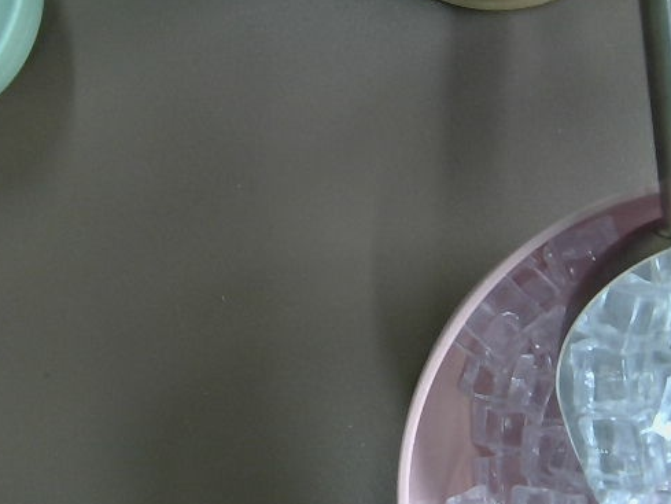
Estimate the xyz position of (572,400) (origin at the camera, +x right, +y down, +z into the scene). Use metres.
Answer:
(0.081, 0.050, 0.212)

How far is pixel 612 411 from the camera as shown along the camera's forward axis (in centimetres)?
21.3

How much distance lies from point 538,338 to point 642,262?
0.197ft

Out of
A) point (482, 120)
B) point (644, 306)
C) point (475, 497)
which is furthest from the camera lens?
point (482, 120)

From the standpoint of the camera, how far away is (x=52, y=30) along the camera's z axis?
29.2 centimetres

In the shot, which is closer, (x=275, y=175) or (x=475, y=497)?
(x=475, y=497)

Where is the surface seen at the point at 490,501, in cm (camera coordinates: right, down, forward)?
(6.4, 10.3, 25.7)

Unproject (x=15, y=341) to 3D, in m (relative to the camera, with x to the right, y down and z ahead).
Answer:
(-0.148, 0.041, 0.297)

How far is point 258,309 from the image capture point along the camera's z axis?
0.296 m

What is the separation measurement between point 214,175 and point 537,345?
0.160 meters

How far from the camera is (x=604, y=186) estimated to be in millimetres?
294

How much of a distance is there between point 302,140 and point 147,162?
2.81 inches

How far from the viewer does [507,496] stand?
259 millimetres

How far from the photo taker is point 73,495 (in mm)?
300

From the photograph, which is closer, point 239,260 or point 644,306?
point 644,306

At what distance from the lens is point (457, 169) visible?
11.58 inches

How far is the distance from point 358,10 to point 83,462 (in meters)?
0.245

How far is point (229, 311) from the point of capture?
29.6 cm

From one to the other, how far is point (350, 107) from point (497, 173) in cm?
7.5

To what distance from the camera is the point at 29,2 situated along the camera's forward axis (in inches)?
9.57

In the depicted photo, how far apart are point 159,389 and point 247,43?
16.4 centimetres

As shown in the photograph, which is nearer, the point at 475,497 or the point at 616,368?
the point at 616,368

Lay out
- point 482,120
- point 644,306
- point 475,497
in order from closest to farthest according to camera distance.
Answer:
point 644,306 < point 475,497 < point 482,120
